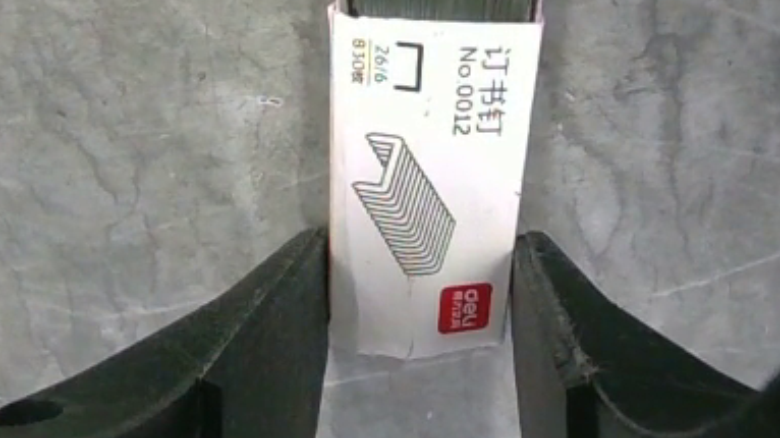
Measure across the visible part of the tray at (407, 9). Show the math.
Physical size ~ 2.9 cm
Opposite edges: (333, 2), (542, 22)
Apparent size = sqrt((542 - 333)**2 + (22 - 2)**2) = 210 px
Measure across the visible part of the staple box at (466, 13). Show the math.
Physical size ~ 2.9 cm
Opposite edges: (335, 2), (542, 20)
Apparent size = sqrt((542 - 335)**2 + (20 - 2)**2) = 208 px
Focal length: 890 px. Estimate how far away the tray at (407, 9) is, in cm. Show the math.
Distance from the camera = focal length * physical size / apparent size = 890 * 2.9 / 210 = 12.3 cm
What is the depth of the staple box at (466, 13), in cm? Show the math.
Distance from the camera = focal length * physical size / apparent size = 890 * 2.9 / 208 = 12.4 cm
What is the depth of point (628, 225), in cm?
15.8
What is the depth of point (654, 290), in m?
0.163
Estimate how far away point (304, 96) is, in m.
0.143
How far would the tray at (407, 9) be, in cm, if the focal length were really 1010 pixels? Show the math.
Distance from the camera = focal length * physical size / apparent size = 1010 * 2.9 / 210 = 13.9 cm
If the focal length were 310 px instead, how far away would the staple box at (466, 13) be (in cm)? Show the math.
Distance from the camera = focal length * physical size / apparent size = 310 * 2.9 / 208 = 4.3 cm
